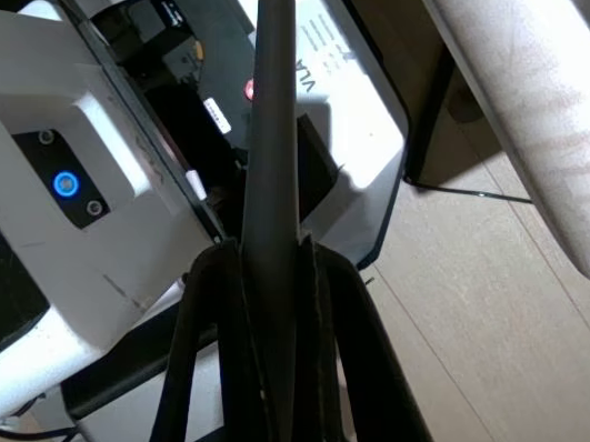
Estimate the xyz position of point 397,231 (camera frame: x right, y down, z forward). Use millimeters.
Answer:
(151, 19, 1117)

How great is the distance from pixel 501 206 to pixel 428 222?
105mm

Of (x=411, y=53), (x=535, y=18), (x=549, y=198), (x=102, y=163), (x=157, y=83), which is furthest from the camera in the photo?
(x=411, y=53)

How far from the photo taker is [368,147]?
0.805 meters

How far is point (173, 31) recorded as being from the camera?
82.2 centimetres

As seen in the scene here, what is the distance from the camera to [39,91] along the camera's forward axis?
313 millimetres

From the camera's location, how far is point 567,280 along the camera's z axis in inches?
43.36

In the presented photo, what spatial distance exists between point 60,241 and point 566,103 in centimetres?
19.1

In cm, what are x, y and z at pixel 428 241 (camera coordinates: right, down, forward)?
(19.7, 3.4, 111.5)

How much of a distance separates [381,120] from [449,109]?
29.9cm

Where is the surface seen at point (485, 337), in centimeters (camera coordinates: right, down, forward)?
(29.0, 18.2, 113.6)

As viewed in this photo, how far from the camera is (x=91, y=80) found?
40.2 cm

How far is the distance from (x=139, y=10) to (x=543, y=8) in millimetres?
639

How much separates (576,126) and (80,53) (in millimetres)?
272

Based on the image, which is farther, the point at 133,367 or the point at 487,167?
the point at 487,167

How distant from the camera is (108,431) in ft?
1.504

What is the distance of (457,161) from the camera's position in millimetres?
1080

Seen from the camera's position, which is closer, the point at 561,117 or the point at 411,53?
the point at 561,117

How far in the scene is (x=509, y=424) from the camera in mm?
1163

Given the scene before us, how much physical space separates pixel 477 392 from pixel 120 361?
2.712 ft

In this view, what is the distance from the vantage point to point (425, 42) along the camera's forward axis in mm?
1034

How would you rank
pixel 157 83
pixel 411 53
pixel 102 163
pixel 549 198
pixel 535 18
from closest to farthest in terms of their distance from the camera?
pixel 535 18 → pixel 549 198 → pixel 102 163 → pixel 157 83 → pixel 411 53
